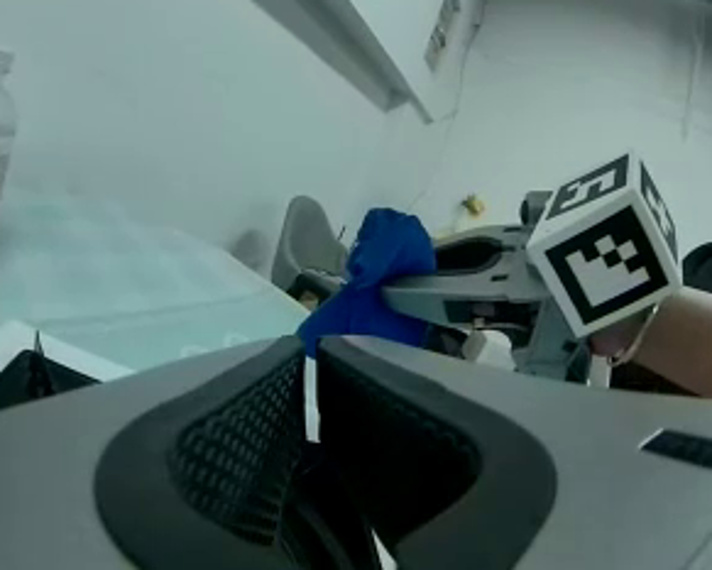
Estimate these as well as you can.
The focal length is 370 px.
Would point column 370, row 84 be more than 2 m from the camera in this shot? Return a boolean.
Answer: false
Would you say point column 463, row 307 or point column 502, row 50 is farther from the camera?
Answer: point column 502, row 50
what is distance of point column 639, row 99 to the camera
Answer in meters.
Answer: 2.1 m
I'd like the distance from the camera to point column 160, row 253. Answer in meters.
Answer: 0.5 m
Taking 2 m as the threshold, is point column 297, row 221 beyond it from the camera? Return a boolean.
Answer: false
